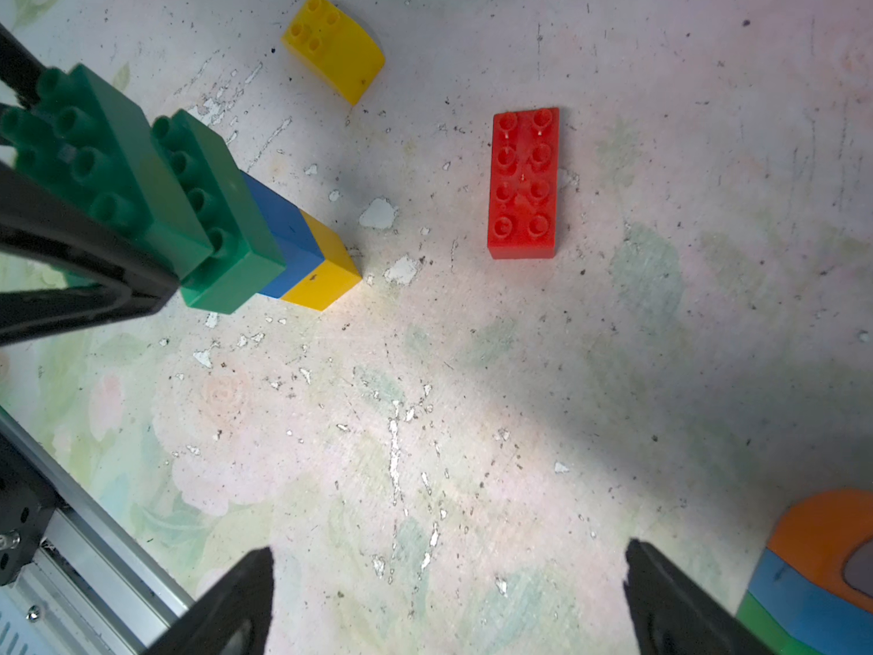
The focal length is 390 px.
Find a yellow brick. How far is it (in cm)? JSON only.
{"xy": [325, 37], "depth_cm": 22.1}
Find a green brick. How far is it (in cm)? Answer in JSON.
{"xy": [244, 264], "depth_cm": 13.4}
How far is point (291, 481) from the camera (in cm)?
22.9
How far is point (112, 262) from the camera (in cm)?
9.5
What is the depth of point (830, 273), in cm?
16.8
